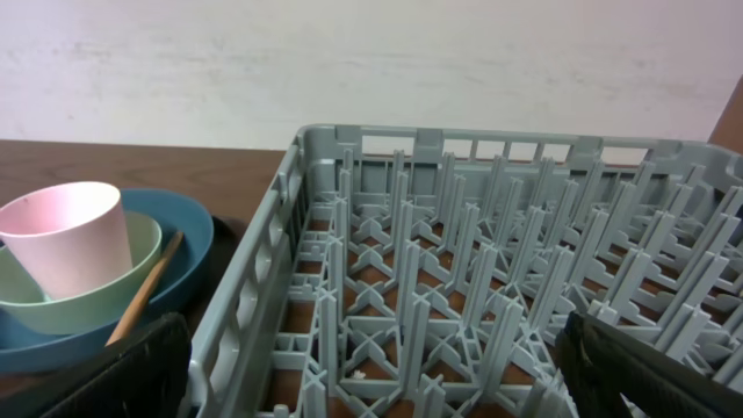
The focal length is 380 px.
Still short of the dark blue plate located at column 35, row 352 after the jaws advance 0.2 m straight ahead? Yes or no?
no
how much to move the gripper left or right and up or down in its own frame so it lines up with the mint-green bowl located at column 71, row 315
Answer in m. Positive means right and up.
-0.210, -0.107
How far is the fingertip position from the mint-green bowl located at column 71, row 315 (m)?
0.271
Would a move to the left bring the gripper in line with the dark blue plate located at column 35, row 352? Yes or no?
yes
